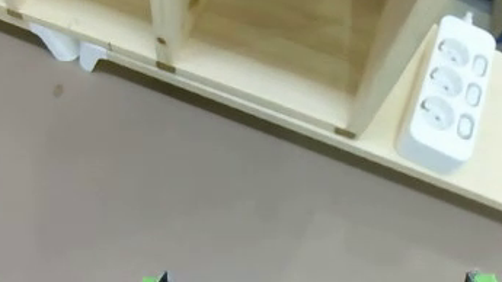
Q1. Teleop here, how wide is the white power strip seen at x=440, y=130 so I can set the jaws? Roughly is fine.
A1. ~76mm

